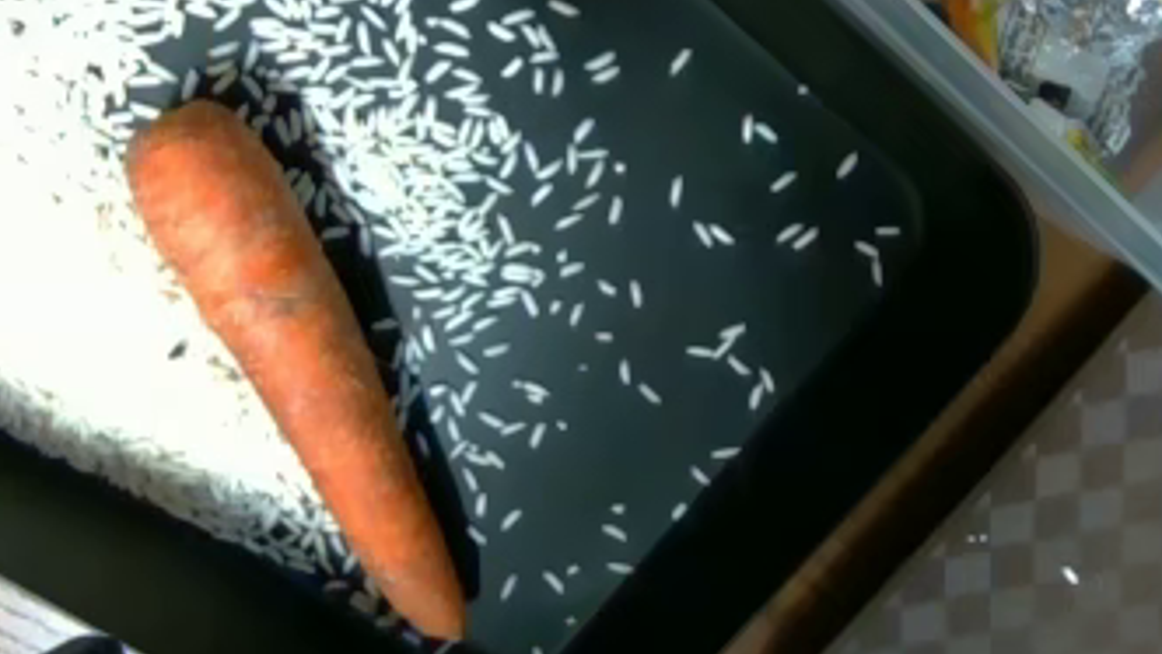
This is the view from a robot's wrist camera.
1. Figure out the length of the orange carrot.
A) 22.6cm
B) 13.2cm
C) 38.4cm
B
2. How wide should I open the fingers to get around the orange carrot?
A) 2.4cm
B) 0.2cm
C) 1.1cm
D) 0.5cm
A
3. Distance of the orange carrot from the lens?
A) 38.7cm
B) 21.8cm
B
